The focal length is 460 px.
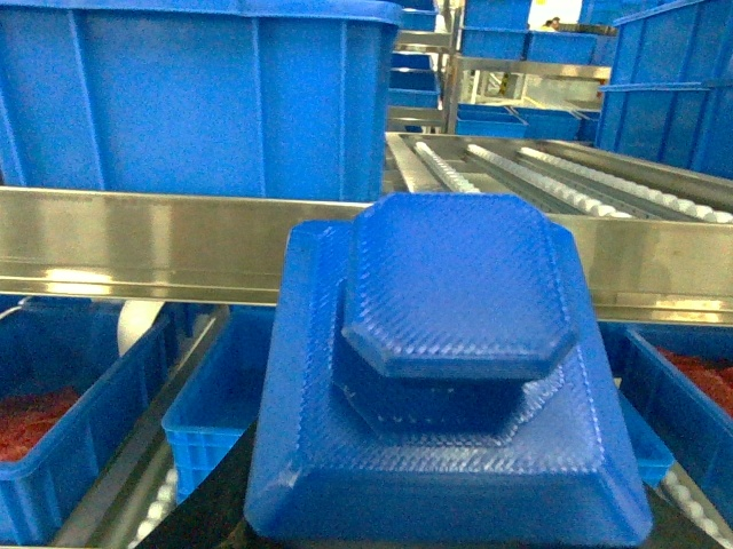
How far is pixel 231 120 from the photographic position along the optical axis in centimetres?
35.9

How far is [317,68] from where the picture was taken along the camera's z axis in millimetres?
344

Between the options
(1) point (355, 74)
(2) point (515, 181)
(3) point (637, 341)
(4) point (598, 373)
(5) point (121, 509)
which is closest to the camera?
(4) point (598, 373)

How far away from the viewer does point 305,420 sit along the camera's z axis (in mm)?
58

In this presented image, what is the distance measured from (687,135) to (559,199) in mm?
402

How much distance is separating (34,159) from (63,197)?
0.082m

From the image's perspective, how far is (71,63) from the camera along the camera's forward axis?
1.120 feet

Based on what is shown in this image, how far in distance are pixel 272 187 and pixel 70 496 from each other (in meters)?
0.642

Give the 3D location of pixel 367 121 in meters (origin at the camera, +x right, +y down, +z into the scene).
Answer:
(-0.008, -0.130, 0.366)

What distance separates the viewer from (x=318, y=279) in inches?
2.63

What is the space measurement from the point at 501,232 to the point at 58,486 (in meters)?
0.834

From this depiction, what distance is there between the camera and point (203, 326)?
1.284 m

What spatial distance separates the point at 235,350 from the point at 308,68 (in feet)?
2.639

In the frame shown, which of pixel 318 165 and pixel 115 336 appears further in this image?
pixel 115 336

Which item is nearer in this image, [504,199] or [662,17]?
[504,199]

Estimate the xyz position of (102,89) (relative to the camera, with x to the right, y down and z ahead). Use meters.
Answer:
(-0.209, -0.150, 0.350)

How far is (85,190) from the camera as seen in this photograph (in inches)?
12.85

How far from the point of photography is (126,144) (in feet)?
1.207

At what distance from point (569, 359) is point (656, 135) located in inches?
44.55

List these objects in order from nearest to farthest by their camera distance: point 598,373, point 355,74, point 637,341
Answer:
point 598,373
point 355,74
point 637,341

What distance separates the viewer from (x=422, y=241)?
0.207 ft

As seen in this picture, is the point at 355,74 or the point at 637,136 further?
the point at 637,136

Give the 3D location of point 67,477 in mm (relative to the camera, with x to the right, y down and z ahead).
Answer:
(-467, 289, 693)
